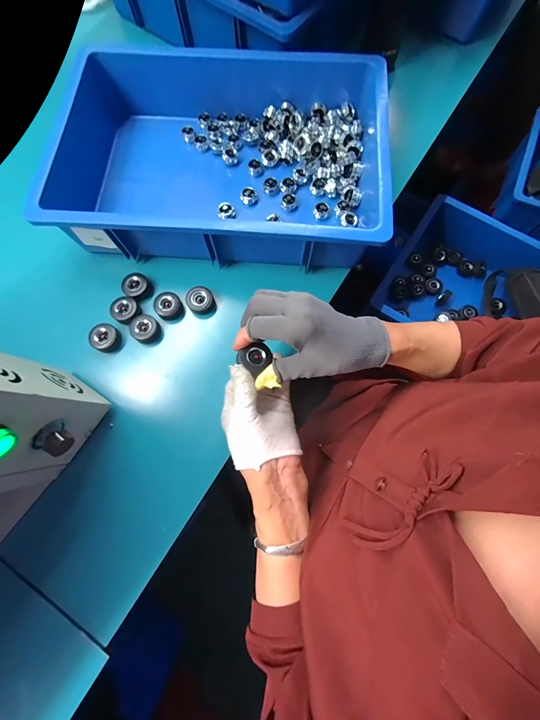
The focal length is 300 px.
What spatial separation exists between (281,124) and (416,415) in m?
0.481

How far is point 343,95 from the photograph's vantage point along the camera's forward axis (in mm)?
456

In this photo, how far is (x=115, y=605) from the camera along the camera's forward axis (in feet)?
1.115

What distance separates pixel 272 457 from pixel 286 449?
18mm

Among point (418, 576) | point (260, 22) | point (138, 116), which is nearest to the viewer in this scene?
point (418, 576)

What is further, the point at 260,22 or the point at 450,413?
the point at 260,22

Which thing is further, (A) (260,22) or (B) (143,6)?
(B) (143,6)

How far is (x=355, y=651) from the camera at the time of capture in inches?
7.88

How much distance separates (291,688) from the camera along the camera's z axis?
260 mm

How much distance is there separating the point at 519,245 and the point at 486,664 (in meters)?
0.730

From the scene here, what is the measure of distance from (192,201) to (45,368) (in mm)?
315

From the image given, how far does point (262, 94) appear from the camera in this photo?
0.470m

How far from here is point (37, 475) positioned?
0.319 meters

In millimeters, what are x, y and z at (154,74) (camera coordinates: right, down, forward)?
(-177, -440, 454)

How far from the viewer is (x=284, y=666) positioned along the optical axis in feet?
0.928

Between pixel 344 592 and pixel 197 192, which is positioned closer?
pixel 344 592

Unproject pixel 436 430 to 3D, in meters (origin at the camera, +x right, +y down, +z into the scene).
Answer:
(0.145, 0.061, 0.256)

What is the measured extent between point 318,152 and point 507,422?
0.443m

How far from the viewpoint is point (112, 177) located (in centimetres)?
46.3

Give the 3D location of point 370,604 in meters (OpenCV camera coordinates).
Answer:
(0.071, 0.173, 0.209)

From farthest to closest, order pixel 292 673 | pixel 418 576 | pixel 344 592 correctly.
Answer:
pixel 292 673 > pixel 344 592 > pixel 418 576

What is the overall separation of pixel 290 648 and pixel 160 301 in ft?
1.368

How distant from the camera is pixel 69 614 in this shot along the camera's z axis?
32.4 centimetres
